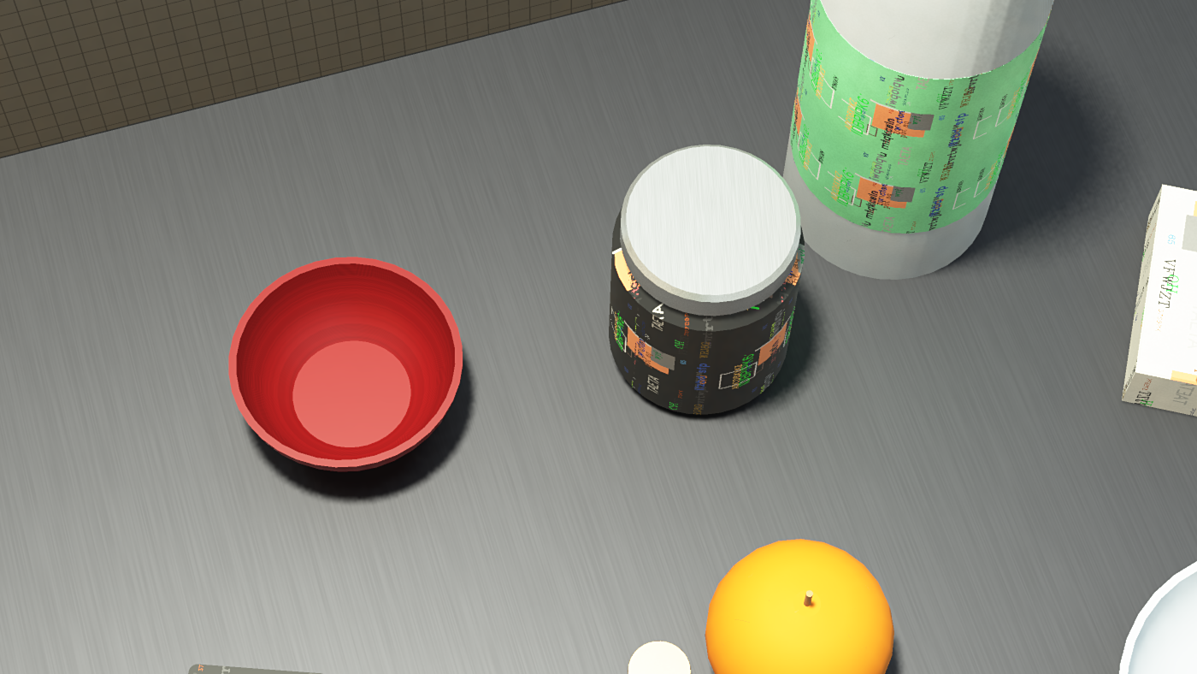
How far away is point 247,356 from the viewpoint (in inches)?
38.40

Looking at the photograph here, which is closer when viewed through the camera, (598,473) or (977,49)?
(977,49)

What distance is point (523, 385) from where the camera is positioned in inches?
39.36

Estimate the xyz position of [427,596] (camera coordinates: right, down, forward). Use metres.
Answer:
(-0.067, 0.102, 0.958)

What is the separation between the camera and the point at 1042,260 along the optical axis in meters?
1.029

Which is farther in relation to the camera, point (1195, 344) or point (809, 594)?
point (1195, 344)

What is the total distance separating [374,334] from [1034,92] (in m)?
0.307

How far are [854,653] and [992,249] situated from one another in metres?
0.220

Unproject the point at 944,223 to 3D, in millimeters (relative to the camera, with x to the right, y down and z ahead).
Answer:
(140, -46, 987)

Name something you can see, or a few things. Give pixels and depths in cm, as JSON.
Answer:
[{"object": "bowl", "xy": [345, 363], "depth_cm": 99.8}]

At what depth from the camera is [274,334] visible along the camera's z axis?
38.94 inches

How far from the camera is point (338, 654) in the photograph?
0.947 metres

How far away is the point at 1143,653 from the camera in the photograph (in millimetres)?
922

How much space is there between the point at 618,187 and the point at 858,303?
0.114m

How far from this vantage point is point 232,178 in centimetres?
104.1

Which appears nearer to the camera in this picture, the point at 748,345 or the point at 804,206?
the point at 748,345

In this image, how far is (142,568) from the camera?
3.156 feet

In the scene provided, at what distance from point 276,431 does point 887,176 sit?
0.261m
